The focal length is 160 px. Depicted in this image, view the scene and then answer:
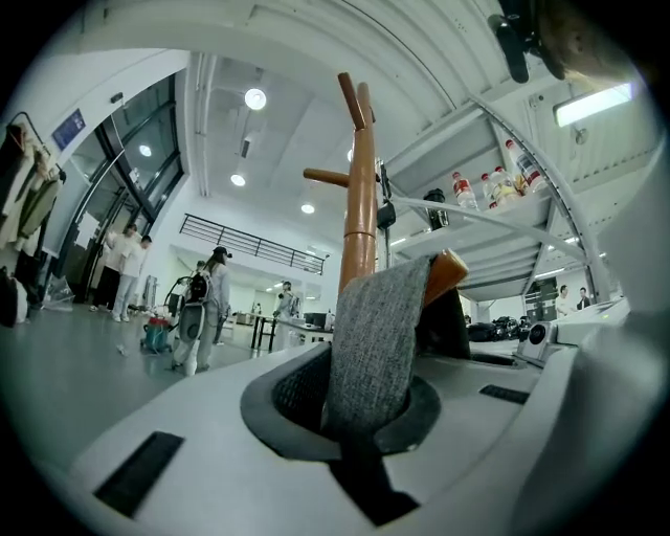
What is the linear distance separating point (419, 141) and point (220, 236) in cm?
565.1

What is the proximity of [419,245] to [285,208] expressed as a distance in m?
5.868

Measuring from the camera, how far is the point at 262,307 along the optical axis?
5551 mm

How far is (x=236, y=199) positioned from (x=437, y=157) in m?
6.362

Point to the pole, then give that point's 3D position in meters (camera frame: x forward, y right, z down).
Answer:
(360, 209), at (0.137, 0.024, -0.052)

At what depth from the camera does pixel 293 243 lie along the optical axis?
5801 millimetres

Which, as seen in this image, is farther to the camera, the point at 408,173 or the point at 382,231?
the point at 408,173

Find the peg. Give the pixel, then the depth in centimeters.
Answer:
[450, 274], 6.9 centimeters

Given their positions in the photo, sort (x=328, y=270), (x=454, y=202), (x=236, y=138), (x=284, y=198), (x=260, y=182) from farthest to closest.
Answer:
(x=328, y=270)
(x=284, y=198)
(x=260, y=182)
(x=236, y=138)
(x=454, y=202)

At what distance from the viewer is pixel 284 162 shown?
3749 millimetres

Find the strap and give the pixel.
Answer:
(375, 340)

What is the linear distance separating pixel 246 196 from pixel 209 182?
4.540 ft

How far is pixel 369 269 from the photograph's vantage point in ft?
0.422

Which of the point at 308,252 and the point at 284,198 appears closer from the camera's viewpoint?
the point at 284,198

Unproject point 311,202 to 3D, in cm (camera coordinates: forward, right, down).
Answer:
(524.1, -79.4, -224.4)

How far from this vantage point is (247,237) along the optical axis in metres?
4.947

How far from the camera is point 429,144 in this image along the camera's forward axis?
1.715ft

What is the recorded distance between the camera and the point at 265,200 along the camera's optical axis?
16.967ft

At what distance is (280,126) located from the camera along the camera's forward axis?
9.085 ft

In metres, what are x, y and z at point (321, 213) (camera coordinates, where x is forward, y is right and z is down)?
(5.699, -0.461, -2.012)
